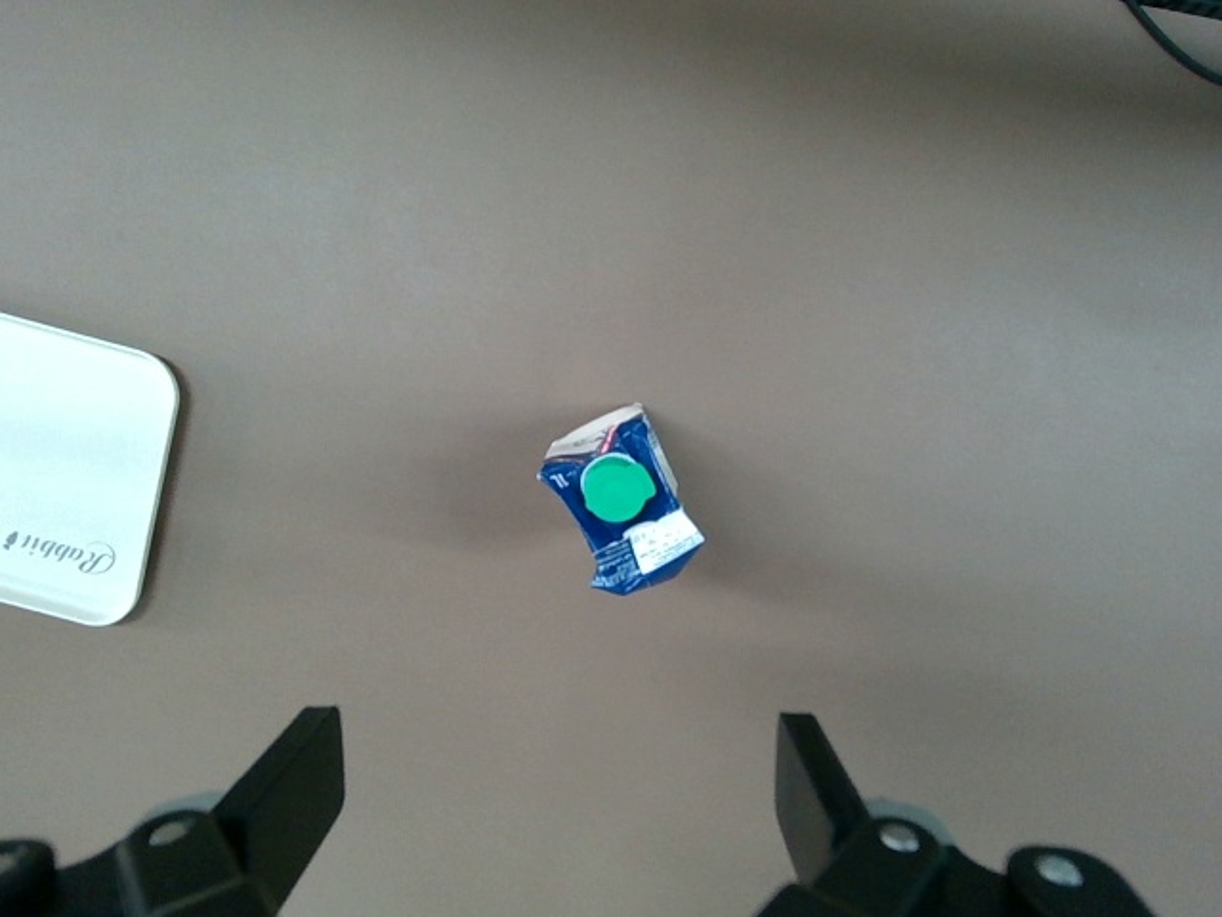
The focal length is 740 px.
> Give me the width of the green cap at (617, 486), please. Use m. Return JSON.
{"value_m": 0.035}
